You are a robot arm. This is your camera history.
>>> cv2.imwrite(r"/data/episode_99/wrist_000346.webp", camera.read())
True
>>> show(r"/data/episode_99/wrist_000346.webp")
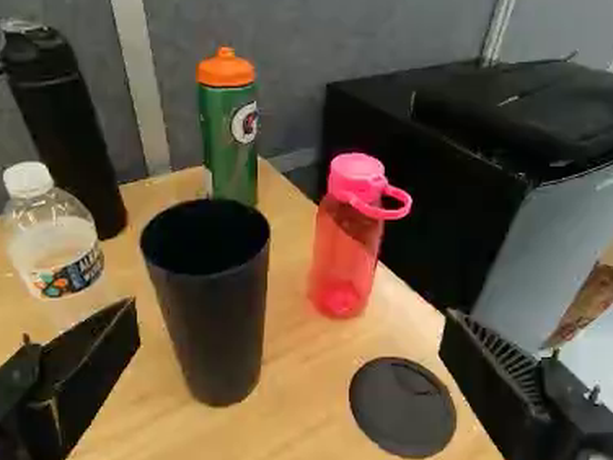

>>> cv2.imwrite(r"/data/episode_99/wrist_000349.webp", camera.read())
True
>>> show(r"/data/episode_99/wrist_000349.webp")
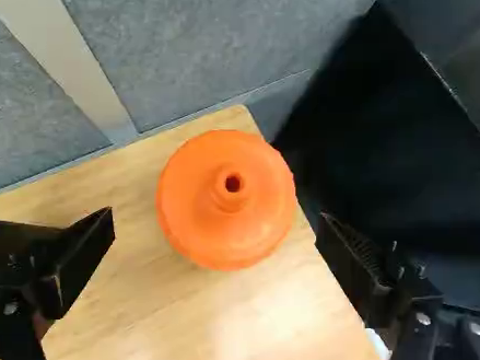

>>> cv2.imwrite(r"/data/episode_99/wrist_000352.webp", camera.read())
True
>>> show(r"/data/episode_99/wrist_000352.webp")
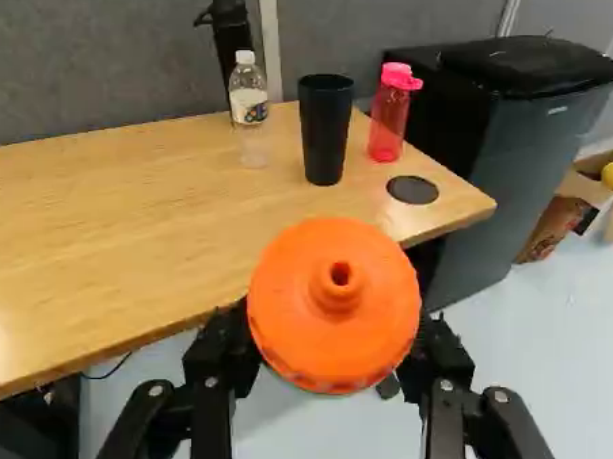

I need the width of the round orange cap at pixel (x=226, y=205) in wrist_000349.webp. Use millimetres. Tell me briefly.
Somewhere near 67 millimetres.

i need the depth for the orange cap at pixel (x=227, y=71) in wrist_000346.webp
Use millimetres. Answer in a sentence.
The camera is 447 millimetres from the orange cap at pixel (x=227, y=71) in wrist_000346.webp.

